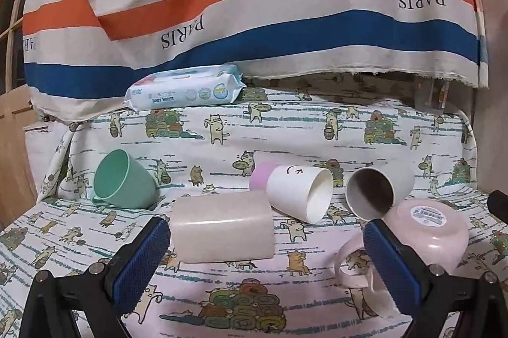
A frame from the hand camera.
Dragging the mouse pointer from the green cup at (x=123, y=183) to the white paper cup at (x=300, y=190) in this image, which way would it move, left or right? Return JSON. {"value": "right"}
If the white paper cup at (x=300, y=190) were pushed sideways until it fit snugly against the green cup at (x=123, y=183), which way would it travel in the photo, right or left? Return JSON. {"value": "left"}
